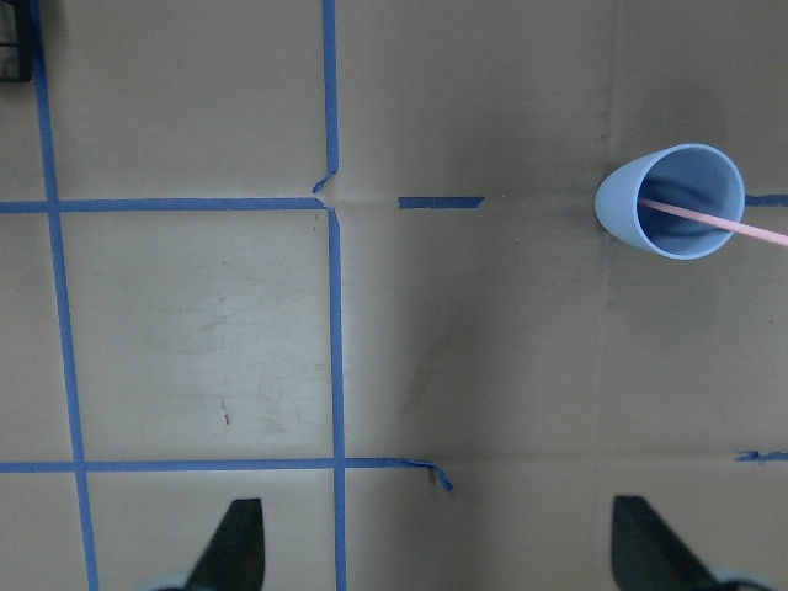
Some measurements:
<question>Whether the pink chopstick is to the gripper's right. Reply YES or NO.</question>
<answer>YES</answer>
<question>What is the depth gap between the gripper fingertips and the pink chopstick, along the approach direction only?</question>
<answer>229 mm</answer>
